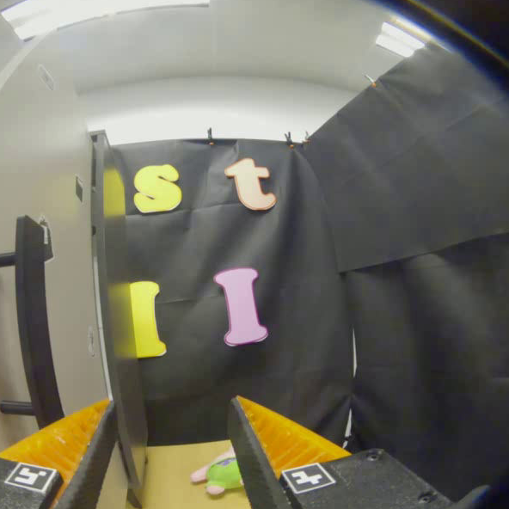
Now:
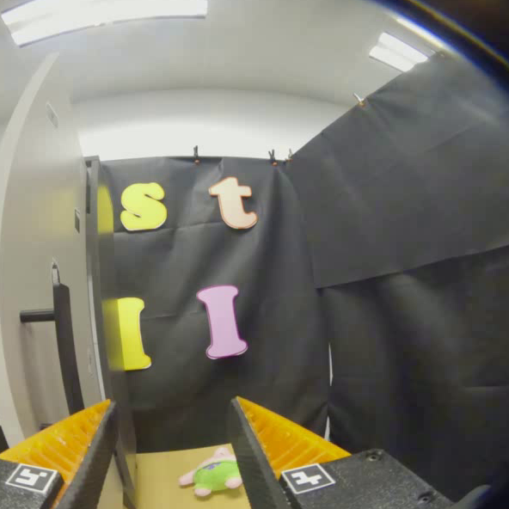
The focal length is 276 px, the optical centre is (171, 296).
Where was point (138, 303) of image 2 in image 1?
[153, 288]
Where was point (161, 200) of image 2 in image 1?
[175, 182]
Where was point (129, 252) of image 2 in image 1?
[142, 235]
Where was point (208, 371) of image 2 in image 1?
[226, 358]
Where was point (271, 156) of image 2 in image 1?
[287, 138]
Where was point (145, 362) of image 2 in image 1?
[160, 349]
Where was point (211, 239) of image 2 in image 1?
[229, 221]
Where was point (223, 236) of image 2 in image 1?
[241, 218]
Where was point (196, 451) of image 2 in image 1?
[211, 445]
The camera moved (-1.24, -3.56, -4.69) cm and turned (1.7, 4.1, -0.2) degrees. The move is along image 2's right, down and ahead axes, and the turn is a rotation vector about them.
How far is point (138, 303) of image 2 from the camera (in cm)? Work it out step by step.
Same point in image 1: (153, 288)
Lens distortion: small
With the camera's turn undone = (153, 288) rotated by (-1.7, -4.1, 0.2) degrees = (133, 296)
Shift in y = 296 - 303 = -7 px, too small to triangulate
Depth ≈ 100.4 cm
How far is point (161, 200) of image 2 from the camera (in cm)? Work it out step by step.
Same point in image 1: (175, 182)
Lens distortion: too large to triangulate
Depth ≈ 106.9 cm
